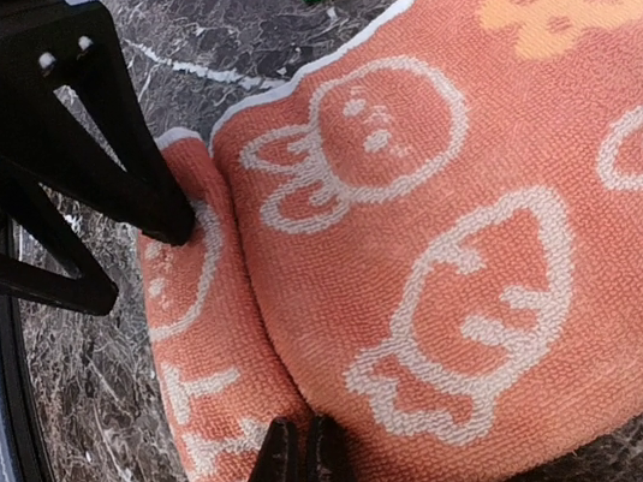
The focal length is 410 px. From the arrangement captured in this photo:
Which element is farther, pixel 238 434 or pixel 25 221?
pixel 25 221

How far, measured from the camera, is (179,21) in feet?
0.747

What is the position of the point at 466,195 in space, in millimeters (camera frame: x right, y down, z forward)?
(34, -10, 90)

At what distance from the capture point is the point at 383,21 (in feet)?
0.392

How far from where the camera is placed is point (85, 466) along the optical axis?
0.488ft

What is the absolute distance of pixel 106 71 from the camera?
10.2 cm

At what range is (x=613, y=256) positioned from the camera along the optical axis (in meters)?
0.070

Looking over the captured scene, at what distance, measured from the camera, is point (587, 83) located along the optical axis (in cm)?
8.0

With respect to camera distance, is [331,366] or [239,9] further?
[239,9]

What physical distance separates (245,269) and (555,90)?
3.68 inches

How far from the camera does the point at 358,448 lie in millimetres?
83

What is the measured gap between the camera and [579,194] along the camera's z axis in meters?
0.077

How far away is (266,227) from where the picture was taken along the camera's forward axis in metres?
0.112

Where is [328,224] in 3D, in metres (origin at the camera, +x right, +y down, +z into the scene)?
(0.002, -0.004, 0.106)

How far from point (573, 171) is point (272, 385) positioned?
86 mm

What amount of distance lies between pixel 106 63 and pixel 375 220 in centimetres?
8.9

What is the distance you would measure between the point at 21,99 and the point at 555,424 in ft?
0.407

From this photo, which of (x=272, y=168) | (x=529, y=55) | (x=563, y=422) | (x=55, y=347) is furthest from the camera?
(x=55, y=347)

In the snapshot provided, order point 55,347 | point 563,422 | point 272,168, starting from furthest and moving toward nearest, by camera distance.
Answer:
point 55,347 → point 272,168 → point 563,422

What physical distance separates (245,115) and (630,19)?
121mm

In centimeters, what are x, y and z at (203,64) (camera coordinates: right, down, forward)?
(-6.0, -9.0, 19.2)

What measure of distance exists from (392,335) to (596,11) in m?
0.101

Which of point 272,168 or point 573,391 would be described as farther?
point 272,168
